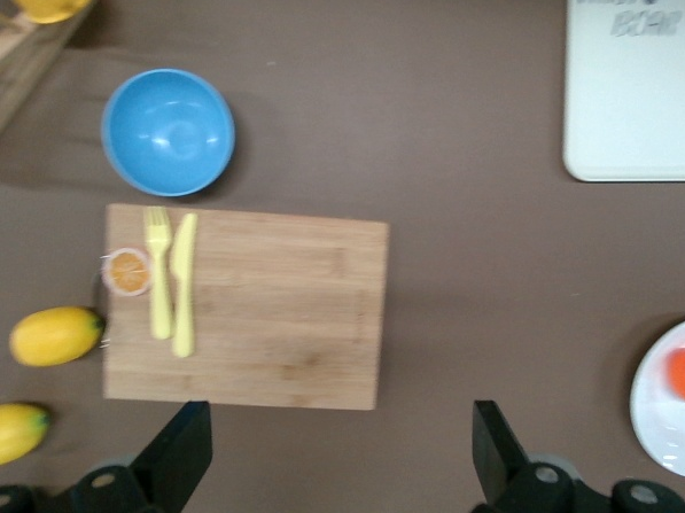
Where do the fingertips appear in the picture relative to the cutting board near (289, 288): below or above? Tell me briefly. In the picture, the fingertips are below the cutting board near (289, 288).
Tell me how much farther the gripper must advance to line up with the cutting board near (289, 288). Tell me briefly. 37.2 cm along the approach axis.
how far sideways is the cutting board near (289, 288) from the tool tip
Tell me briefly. Estimate: 8.8 cm left.
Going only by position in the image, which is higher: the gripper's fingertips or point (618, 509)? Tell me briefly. In the image, the gripper's fingertips appear higher than point (618, 509).
